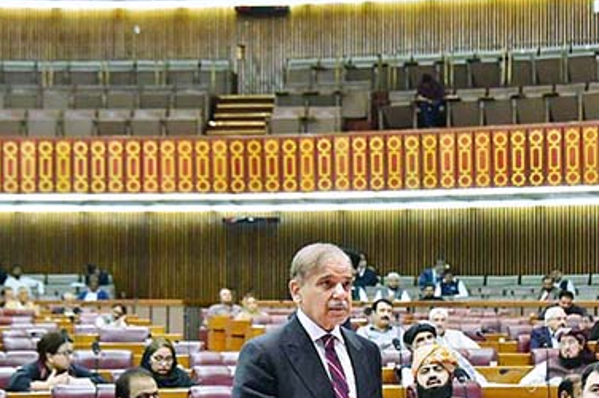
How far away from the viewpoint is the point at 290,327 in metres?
3.81

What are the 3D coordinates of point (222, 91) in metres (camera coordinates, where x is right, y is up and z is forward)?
(-1.26, 1.75, 24.52)

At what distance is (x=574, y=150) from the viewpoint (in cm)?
2006

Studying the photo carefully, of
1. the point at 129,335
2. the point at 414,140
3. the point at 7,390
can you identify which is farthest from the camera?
the point at 414,140

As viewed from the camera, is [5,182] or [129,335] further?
[5,182]

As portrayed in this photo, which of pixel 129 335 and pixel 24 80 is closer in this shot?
pixel 129 335

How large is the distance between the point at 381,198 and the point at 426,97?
5.68ft

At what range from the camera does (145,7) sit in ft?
83.1

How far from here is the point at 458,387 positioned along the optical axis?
779 cm

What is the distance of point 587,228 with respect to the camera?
21926mm

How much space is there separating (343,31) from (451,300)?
673cm

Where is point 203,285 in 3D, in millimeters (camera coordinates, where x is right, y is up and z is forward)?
(-1558, -1405, 24171)

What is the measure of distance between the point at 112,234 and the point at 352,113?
4596 millimetres

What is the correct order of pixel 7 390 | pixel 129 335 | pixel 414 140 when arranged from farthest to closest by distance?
pixel 414 140 > pixel 129 335 > pixel 7 390

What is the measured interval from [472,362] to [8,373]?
3.68 meters

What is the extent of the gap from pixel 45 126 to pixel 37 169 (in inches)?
28.3

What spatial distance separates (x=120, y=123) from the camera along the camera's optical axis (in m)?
22.8

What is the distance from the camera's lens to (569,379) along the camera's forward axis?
6.17 meters

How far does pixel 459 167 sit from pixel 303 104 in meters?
3.17

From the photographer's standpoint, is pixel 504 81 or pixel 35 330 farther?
pixel 504 81

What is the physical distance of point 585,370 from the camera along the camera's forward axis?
16.2 feet

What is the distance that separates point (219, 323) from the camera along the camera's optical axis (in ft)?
52.3

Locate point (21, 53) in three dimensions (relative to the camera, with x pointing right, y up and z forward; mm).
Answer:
(-4659, 2437, 25373)
